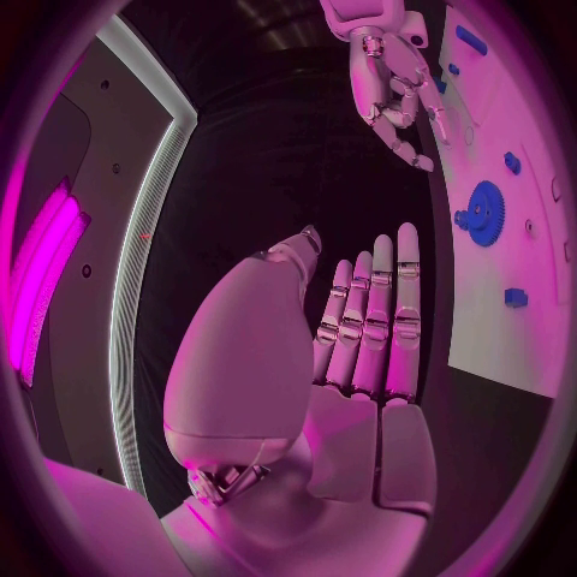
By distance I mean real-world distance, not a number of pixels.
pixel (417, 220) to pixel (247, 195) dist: 31.0 in
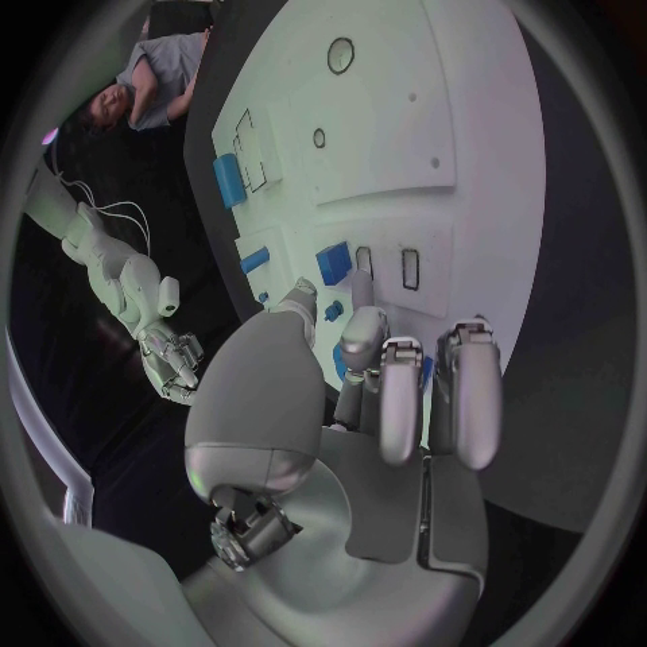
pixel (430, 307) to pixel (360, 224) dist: 2.8 in
